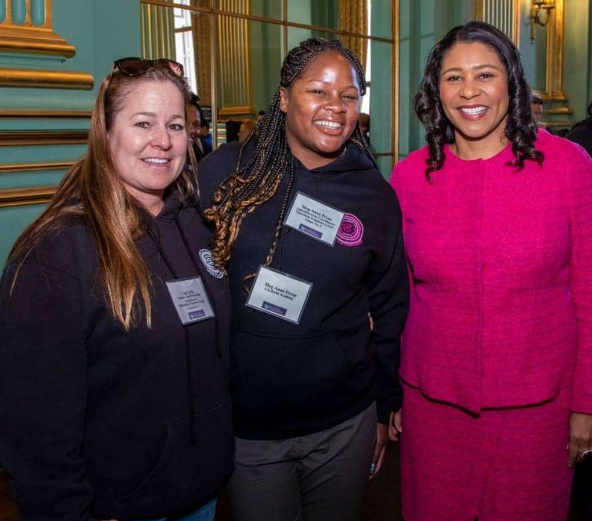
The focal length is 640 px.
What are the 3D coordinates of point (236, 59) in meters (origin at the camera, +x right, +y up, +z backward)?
(-0.49, 1.66, -5.32)

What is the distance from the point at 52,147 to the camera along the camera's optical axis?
10.9ft

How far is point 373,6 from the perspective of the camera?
6663 millimetres

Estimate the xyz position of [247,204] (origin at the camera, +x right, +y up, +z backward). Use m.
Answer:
(-0.12, 0.14, -1.56)

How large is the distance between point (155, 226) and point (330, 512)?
87 cm

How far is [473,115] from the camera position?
1625mm

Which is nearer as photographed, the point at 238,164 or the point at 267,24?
the point at 238,164

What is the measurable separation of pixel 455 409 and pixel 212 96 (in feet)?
13.1

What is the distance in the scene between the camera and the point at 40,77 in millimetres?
3223

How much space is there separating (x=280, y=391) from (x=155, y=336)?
42 centimetres

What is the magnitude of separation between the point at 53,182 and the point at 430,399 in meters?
2.42

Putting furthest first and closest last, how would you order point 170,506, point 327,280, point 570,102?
1. point 570,102
2. point 327,280
3. point 170,506

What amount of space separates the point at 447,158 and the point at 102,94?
93 cm

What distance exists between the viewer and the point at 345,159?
1645mm

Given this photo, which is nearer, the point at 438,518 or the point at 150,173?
the point at 150,173

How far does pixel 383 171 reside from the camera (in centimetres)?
692

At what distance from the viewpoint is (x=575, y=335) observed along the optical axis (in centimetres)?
163

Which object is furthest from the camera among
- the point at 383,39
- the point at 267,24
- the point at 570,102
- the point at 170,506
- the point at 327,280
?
the point at 570,102

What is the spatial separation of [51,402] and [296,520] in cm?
78

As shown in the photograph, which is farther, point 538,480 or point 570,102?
point 570,102

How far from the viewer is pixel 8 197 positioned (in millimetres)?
3148

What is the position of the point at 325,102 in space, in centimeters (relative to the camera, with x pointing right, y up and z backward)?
(7, 39, -157)

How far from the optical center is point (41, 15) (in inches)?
130
